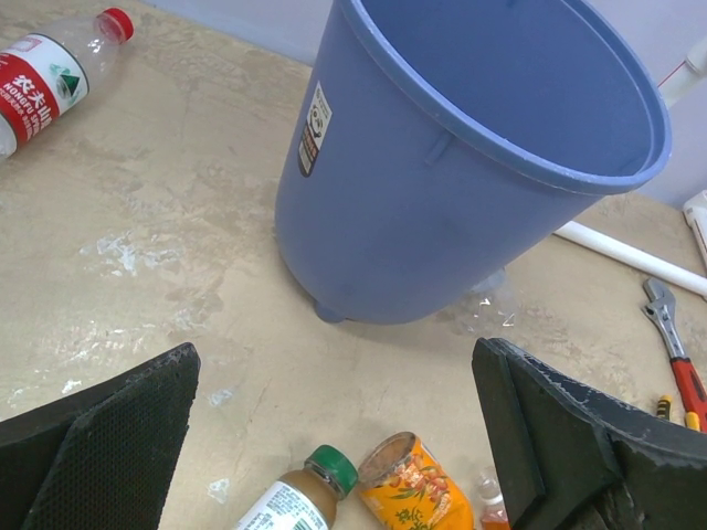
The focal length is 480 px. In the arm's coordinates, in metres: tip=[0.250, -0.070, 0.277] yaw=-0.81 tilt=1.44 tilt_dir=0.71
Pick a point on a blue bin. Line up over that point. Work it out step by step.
Blue bin: at (424, 210)
Going straight down, the gripper lands at: (227, 483)
Gap right in the image ≈ 0.067 m
Gap up in the image ≈ 0.123 m
Image right, in the arm's axes = (cos(yaw), sin(yaw)) = (cos(-0.81), sin(-0.81)) = (0.689, -0.724)
Image up, in the arm's axes = (-sin(yaw), cos(yaw)) = (0.724, 0.689)
Move = gap right * image right + gap up * image up = 0.067 * (0.689, -0.724) + 0.123 * (0.724, 0.689) = (0.135, 0.036) m
New position = tip + move = (0.250, -0.070) + (0.135, 0.036) = (0.385, -0.034) m
Distance to move = sqrt(0.135^2 + 0.036^2) = 0.140 m
Lined up before the move (within 0.02 m)? 0.140 >= 0.02, so no
